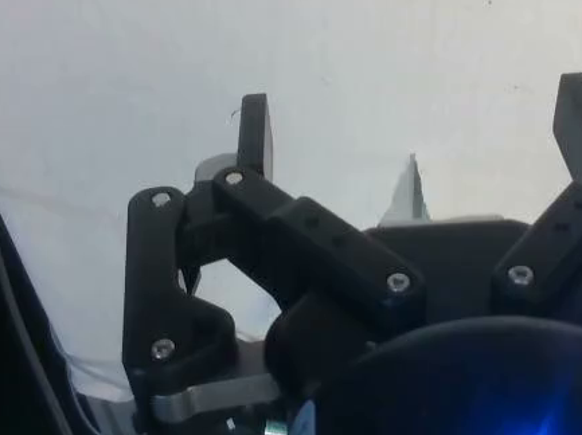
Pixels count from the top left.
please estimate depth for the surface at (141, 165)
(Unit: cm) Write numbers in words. Seventy-two centimetres.
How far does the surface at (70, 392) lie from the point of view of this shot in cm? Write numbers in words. One hundred centimetres.
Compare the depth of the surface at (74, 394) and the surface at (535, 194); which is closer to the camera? The surface at (535, 194).
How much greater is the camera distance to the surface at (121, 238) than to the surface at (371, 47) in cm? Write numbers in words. Sixteen centimetres.
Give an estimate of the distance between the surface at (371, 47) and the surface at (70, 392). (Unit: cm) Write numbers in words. Sixty-one centimetres.
